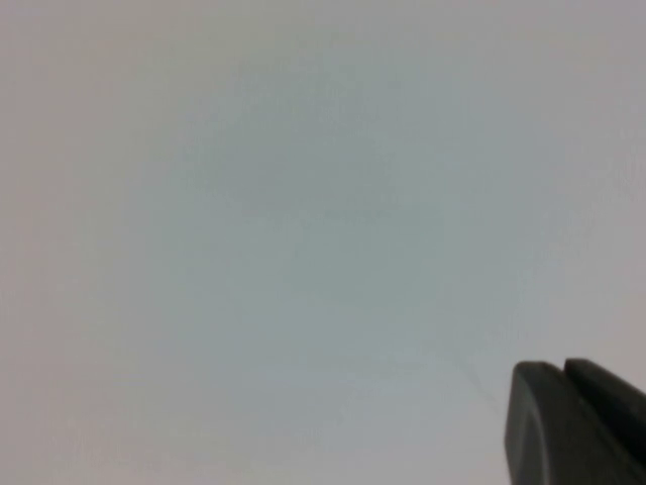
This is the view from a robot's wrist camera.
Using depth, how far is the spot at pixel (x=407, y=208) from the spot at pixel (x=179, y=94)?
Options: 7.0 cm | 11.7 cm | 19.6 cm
11.7 cm
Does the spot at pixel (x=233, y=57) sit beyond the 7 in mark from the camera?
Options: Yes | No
Yes
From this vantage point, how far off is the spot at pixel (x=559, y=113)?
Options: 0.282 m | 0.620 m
0.282 m
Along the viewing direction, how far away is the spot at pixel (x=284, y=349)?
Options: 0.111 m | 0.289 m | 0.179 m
0.289 m
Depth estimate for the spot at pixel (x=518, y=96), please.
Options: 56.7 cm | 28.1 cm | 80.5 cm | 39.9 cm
28.1 cm
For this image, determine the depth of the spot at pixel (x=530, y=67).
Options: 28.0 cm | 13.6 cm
28.0 cm
